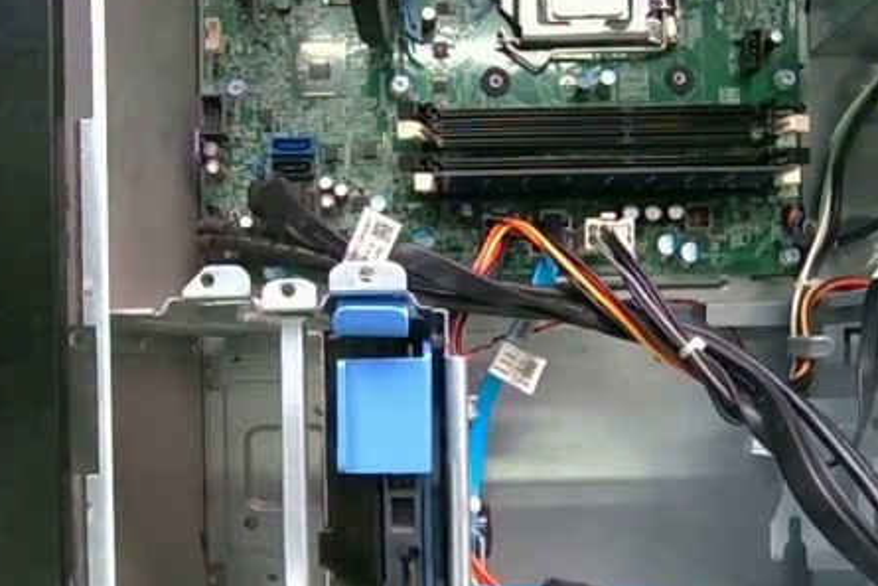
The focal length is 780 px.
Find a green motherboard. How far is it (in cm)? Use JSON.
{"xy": [294, 75], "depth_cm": 31.5}
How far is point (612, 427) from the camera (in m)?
0.33
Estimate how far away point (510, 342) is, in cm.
27.7
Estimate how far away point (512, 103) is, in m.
0.32
